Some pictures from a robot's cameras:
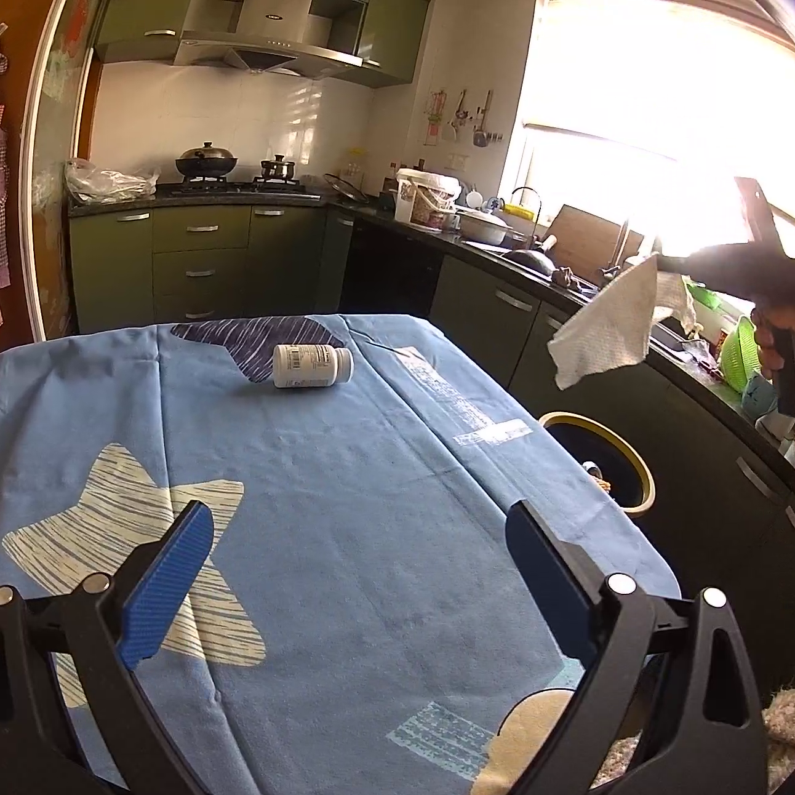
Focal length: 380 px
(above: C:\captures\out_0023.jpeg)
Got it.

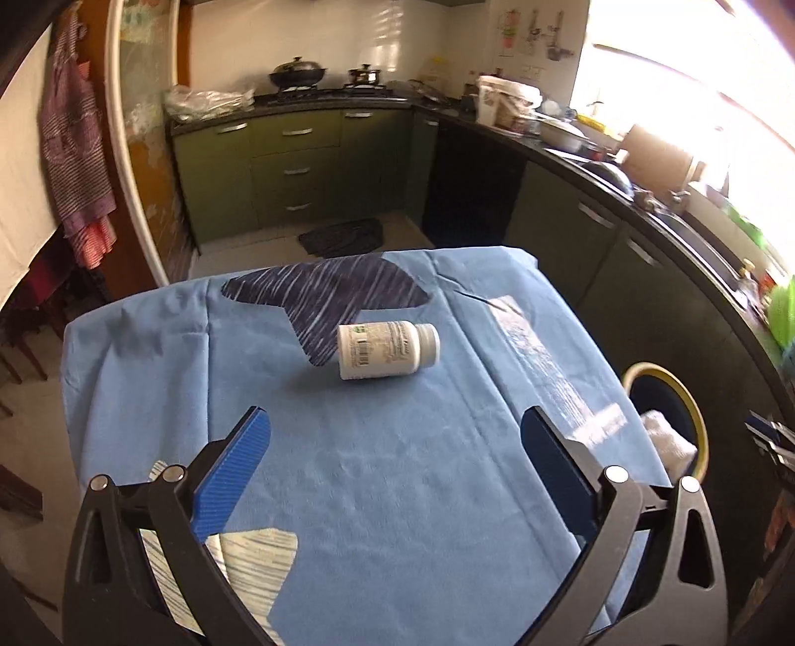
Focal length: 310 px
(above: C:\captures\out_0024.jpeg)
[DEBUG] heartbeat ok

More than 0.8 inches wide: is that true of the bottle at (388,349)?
Yes

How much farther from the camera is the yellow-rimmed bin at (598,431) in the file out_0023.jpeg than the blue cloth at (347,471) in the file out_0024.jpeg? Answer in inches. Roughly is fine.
14 inches

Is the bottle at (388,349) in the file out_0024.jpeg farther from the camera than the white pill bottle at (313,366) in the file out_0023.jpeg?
No

